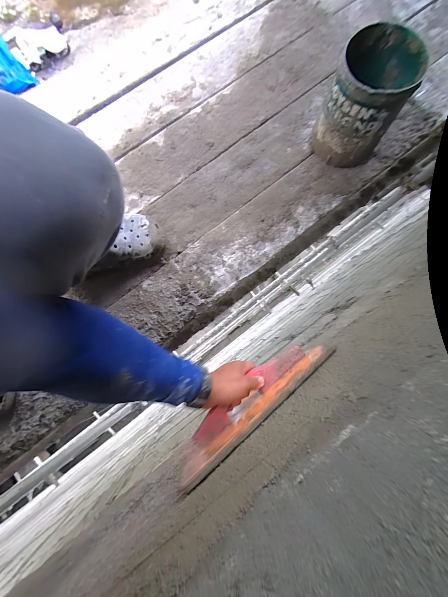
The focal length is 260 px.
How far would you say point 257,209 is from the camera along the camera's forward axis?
2.200 feet

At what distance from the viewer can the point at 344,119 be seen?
57.6cm

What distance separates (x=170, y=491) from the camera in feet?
1.375

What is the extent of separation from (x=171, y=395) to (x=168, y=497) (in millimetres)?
171

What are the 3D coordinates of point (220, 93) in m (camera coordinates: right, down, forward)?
(-0.011, -0.583, 0.738)

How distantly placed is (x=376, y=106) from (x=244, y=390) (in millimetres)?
613

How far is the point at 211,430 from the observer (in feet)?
1.490

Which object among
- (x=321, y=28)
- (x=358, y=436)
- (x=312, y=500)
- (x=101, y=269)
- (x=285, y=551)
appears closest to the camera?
(x=285, y=551)

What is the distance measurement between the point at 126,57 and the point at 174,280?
0.641 meters

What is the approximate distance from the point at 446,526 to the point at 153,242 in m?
0.591

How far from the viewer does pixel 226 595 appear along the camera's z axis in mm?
182

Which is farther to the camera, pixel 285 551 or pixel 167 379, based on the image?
pixel 167 379

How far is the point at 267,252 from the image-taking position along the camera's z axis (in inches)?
25.33

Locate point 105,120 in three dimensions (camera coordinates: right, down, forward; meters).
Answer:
(-0.320, -0.479, 0.692)

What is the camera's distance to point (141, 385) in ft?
1.150

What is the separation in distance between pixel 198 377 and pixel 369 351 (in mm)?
259

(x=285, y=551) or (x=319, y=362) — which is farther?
(x=319, y=362)

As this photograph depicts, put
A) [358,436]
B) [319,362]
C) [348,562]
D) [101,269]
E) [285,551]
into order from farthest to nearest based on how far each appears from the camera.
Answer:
[101,269] → [319,362] → [358,436] → [285,551] → [348,562]

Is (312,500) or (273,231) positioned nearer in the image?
(312,500)

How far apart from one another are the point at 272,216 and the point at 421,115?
20.90 inches

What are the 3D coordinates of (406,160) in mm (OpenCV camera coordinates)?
(586, -443, 838)

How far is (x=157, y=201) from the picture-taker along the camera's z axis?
68.2 centimetres

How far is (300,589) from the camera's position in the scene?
0.498 ft
